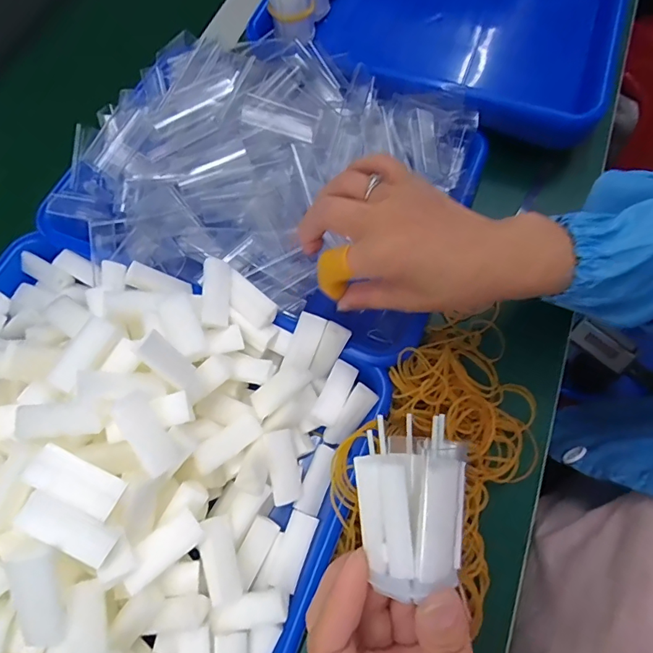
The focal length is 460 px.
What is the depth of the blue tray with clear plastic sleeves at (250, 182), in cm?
37.8
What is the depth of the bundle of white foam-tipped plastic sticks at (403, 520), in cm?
19.5
